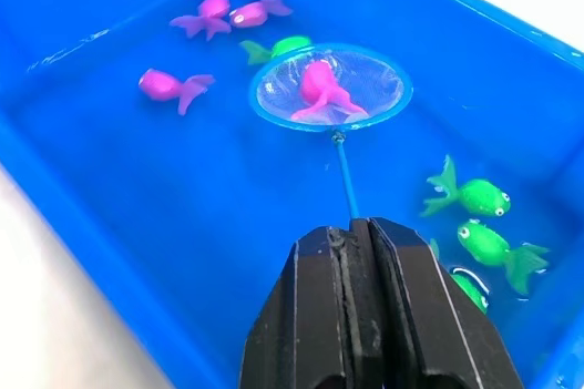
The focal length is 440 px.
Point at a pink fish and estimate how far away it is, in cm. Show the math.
Position in the image: (215, 7)
Edges: (187, 35), (230, 7)
Size in the image = sqrt((230 - 187)^2 + (35 - 7)^2) = 51 px
True size: about 3.1 cm
Depth = focal length * true size / size in the image = 440 * 3.1 / 51 = 26.7 cm
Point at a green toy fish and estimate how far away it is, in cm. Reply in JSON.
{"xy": [259, 51], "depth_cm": 25.4}
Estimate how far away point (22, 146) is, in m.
0.154
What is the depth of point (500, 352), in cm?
5.9
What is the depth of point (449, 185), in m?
0.209
